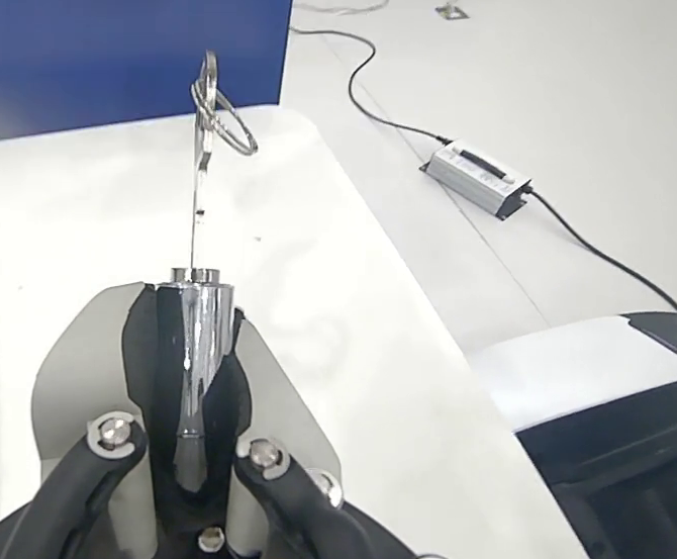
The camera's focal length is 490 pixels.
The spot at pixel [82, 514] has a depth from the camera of 6.2 cm.
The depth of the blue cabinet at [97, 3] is 49.7 cm.
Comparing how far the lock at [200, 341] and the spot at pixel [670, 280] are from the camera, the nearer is the lock at [200, 341].
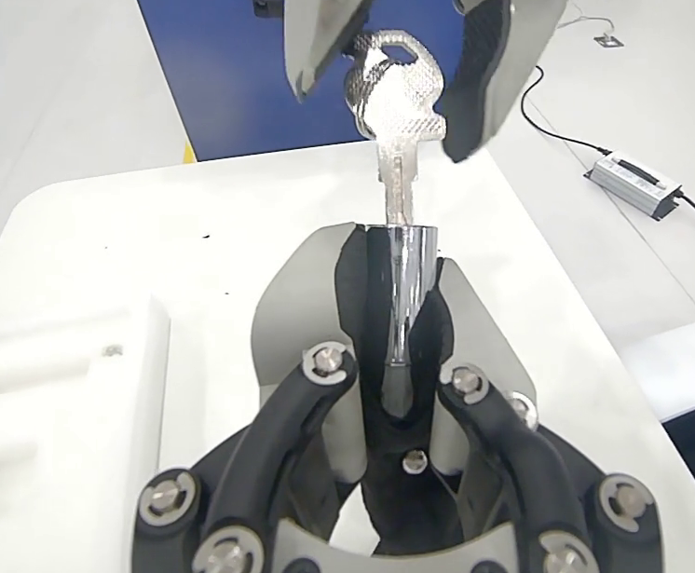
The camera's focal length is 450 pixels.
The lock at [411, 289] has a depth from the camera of 10.7 cm.
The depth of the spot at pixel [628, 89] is 181.0 cm.
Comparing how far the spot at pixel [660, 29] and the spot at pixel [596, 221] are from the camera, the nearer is the spot at pixel [596, 221].
